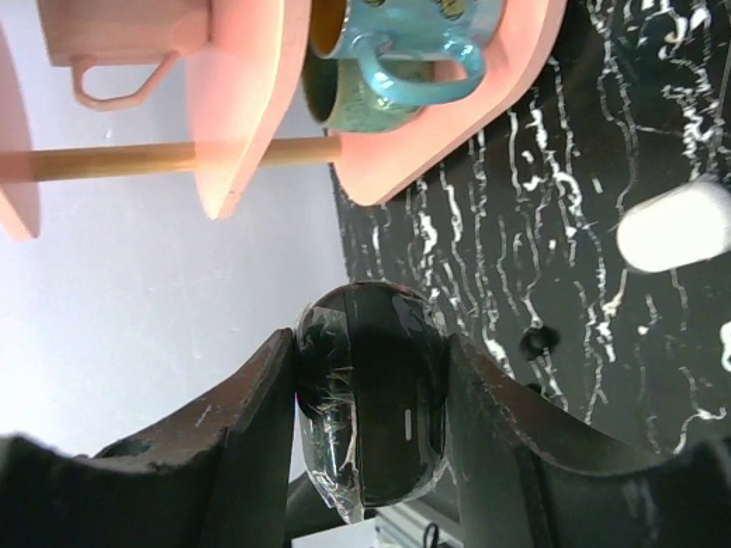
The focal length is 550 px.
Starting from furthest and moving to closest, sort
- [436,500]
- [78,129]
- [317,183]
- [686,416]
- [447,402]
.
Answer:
[317,183], [78,129], [686,416], [447,402], [436,500]

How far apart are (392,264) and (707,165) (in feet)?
1.27

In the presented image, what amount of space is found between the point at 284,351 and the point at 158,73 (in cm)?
35.7

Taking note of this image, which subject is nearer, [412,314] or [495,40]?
[412,314]

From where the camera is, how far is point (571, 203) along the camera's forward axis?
371 millimetres

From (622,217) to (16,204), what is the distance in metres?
0.41

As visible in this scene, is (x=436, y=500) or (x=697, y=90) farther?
(x=697, y=90)

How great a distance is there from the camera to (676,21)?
0.28 m

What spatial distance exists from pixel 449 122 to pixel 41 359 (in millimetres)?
548

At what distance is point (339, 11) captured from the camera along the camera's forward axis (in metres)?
0.33

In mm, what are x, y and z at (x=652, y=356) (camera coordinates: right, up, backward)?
(175, -50, -329)

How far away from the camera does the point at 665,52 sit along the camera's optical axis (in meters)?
0.29

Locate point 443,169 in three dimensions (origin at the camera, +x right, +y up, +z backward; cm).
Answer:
(7.2, 9.7, -50.9)

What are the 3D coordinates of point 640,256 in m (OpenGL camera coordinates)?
(0.156, 0.010, -0.306)

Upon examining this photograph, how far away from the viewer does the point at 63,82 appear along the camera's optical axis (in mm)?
681

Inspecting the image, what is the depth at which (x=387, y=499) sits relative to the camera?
139mm

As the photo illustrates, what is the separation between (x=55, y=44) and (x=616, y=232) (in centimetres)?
39.0

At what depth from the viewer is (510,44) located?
1.185 ft

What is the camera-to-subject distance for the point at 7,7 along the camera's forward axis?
65.9 centimetres

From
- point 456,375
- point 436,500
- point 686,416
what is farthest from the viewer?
point 686,416

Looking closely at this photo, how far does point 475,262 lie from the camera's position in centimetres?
48.5

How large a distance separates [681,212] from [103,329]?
2.112 ft

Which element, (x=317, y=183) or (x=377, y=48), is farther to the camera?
(x=317, y=183)
